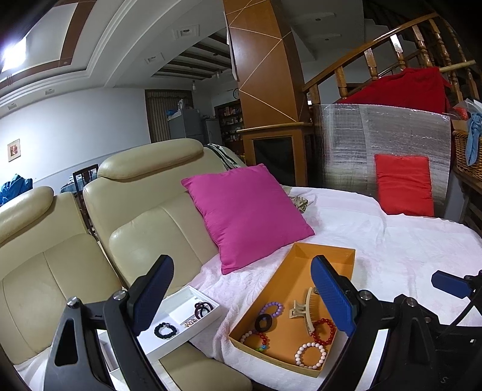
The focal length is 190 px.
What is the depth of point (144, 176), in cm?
66.4
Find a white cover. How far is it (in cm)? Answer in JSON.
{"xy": [382, 242], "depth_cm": 53.7}
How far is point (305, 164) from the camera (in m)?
1.055
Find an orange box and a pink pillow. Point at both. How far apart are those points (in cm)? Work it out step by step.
Orange box: at (290, 284), depth ≈ 47.7 cm
Pink pillow: at (250, 216), depth ≈ 60.8 cm
Difference across the image ≈ 21.7 cm
Depth difference = 60.8 - 47.7 = 13.1 cm
Straight-line distance = sqrt(difference across the image^2 + depth difference^2) = sqrt(21.7^2 + 13.1^2) = 25.3 cm
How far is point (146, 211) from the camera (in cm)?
60.2
